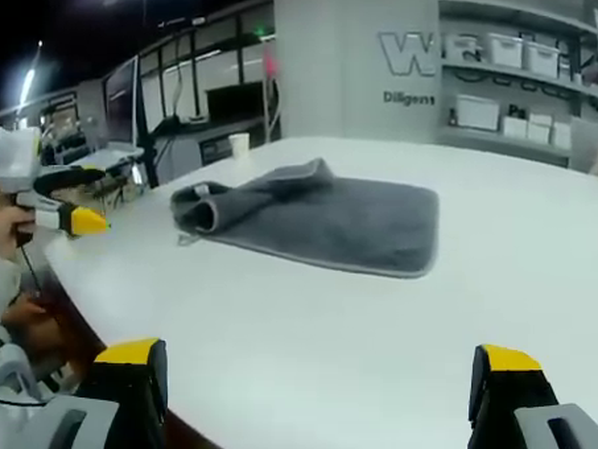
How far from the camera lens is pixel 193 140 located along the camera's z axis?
7.315ft

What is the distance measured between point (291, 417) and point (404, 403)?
0.090 m

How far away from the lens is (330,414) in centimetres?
17.9

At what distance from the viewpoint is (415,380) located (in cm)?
19.5

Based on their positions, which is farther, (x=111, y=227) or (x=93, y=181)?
(x=111, y=227)

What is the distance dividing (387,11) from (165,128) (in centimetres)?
252.7

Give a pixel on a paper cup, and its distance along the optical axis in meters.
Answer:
(239, 143), 0.936 meters

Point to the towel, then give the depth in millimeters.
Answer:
(322,218), 473 millimeters

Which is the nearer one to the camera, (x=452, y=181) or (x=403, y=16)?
(x=452, y=181)

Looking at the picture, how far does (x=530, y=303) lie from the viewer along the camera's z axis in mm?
240

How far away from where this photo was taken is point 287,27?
244.9 centimetres

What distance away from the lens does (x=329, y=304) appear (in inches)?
11.64

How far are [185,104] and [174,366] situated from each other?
4.930 m

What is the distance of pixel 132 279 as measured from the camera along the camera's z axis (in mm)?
352

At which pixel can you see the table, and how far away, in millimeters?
(401,340), 238 millimeters

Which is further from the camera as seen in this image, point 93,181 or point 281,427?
point 93,181

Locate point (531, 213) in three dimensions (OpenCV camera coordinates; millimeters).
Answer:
(491, -22, 442)

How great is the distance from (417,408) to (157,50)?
571.5 centimetres

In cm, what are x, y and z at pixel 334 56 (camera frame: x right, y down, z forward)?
(35.2, -172.8, 248.3)

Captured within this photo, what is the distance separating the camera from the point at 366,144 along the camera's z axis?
3.546 ft
